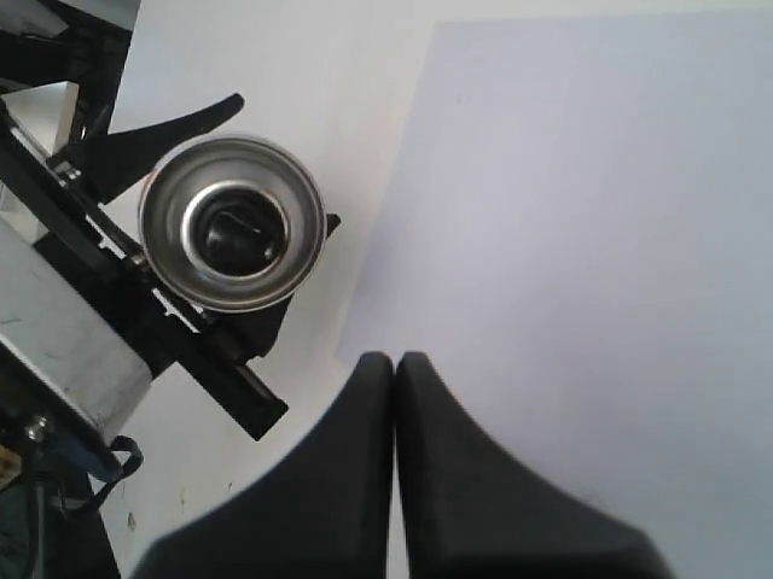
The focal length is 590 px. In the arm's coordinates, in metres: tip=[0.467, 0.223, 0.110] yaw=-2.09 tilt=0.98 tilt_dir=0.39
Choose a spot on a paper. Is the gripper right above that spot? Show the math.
Paper: pixel (573, 241)
Going straight down, the gripper lands at: (675, 413)
Error right in the picture ~ -0.036 m
Error up in the picture ~ 0.067 m
Picture right, in the arm's axes = (cos(yaw), sin(yaw)) = (cos(-2.09), sin(-2.09)) = (-0.496, -0.868)
Picture up, in the arm's axes = (-sin(yaw), cos(yaw)) = (0.868, -0.496)
Move = error right * picture right + error up * picture up = -0.036 * (-0.496, -0.868) + 0.067 * (0.868, -0.496) = (0.076, -0.002) m
Goal = tip + move = (0.467, 0.223) + (0.076, -0.002) = (0.543, 0.221) m
Distance to move = sqrt(0.076**2 + (-0.002)**2) = 0.076 m
Lined up (within 0.02 m)? 0.076 >= 0.02, so no
